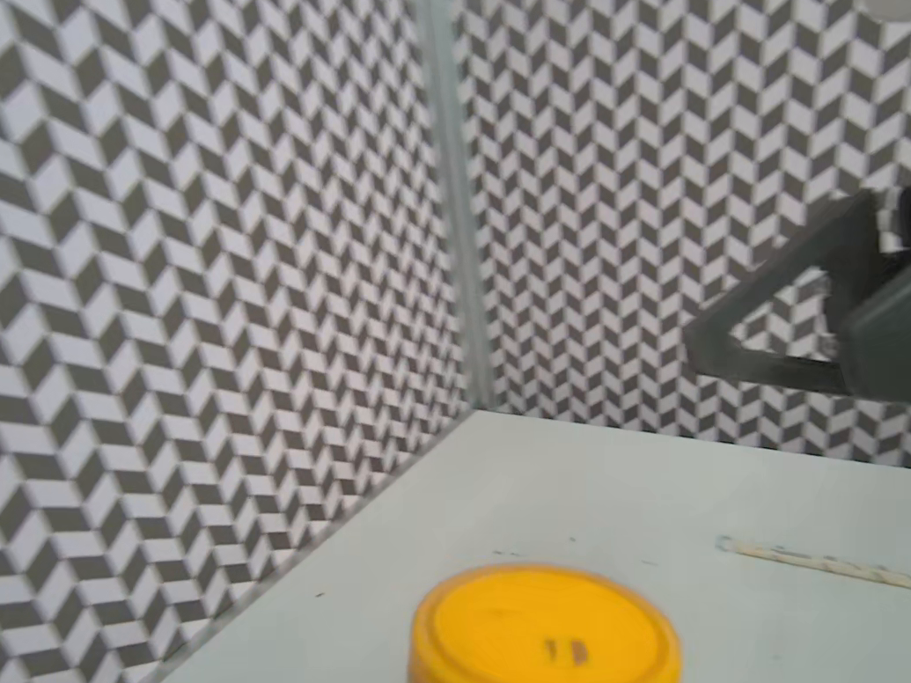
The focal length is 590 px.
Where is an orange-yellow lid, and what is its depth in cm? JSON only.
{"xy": [547, 652], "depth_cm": 7.0}
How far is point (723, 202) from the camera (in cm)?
60.2
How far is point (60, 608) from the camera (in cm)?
40.3
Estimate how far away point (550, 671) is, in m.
0.067
